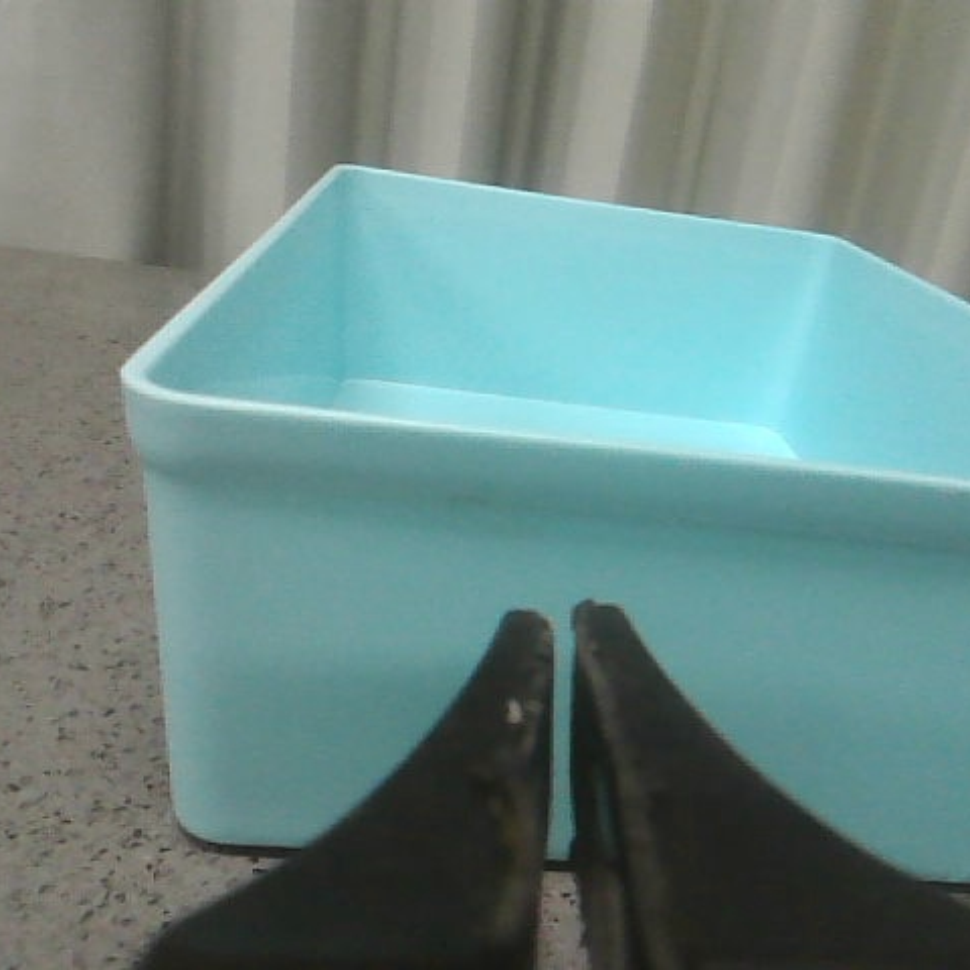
In the left-right direction, the large pale turquoise-blue plastic box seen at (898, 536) is displaced from the claw by 0.06 meters right.
Along the gripper's pointing direction, the large pale turquoise-blue plastic box lies ahead of the fingertips by 0.06 meters.
